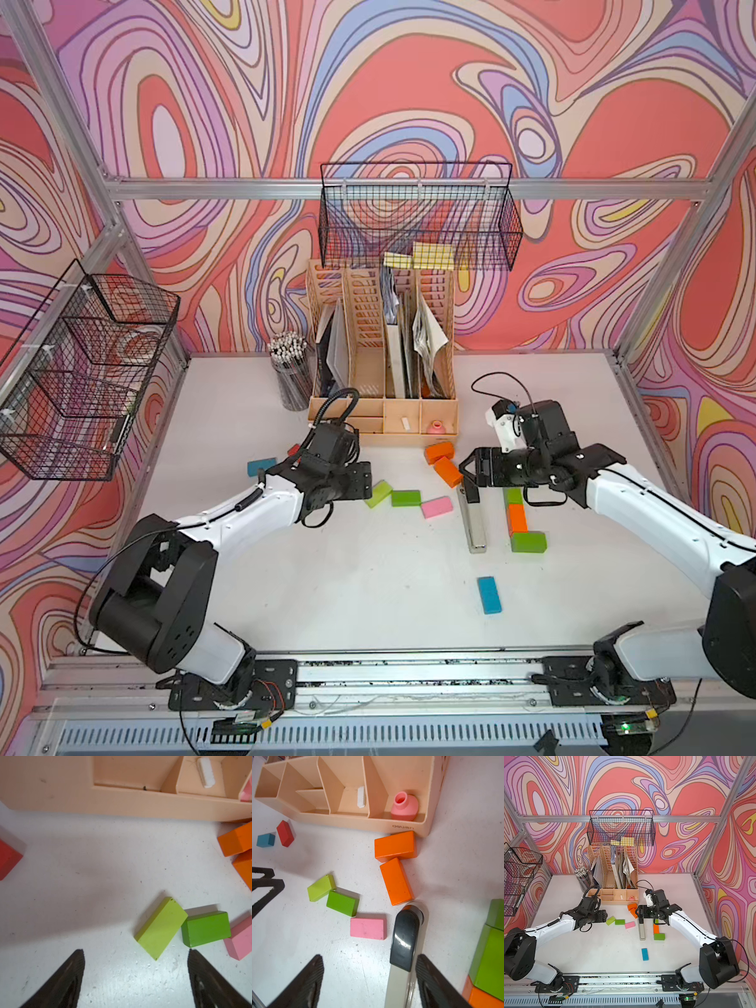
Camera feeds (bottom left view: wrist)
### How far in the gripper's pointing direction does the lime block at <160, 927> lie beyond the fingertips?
0.055 m

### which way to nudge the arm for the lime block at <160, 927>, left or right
right

